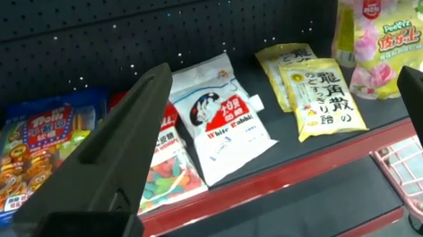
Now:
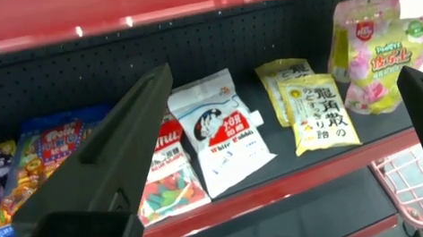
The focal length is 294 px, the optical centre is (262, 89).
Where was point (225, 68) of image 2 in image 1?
[223, 52]
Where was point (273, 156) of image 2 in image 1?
[274, 142]
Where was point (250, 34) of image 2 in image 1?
[249, 15]
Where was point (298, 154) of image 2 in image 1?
[301, 140]
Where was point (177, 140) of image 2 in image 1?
[172, 125]
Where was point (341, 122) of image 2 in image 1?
[346, 107]
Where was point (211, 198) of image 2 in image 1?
[207, 186]
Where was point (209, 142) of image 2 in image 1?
[205, 127]
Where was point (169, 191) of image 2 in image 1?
[163, 179]
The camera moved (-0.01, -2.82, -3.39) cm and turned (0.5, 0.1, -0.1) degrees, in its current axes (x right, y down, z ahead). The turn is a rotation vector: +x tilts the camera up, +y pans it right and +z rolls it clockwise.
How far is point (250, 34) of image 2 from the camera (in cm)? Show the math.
Same point in image 1: (249, 15)
Lens distortion: small
Corrected for the turn = (249, 15) rotated by (-0.5, -0.1, 0.1) degrees = (249, 18)
Disparity in y = 18 − 34 = -16 px
Pixels from centre = 18 − 89 = -71 px
Depth = (focal length × move down − pixels from centre × move ahead) ÷ disparity = (294 × (-2.82) − (-71) × (-3.39)) ÷ (-16) = (-829.08 − 240.69) ÷ (-16) = -1069.77 ÷ (-16) = 66.9 cm
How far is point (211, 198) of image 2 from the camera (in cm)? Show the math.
Same point in image 1: (207, 186)
Lens distortion: small
Corrected for the turn = (207, 186) rotated by (-0.5, -0.1, 0.1) degrees = (206, 189)
Disparity in y = 189 − 198 = -9 px, too small to triangulate
Depth ≈ 50.8 cm
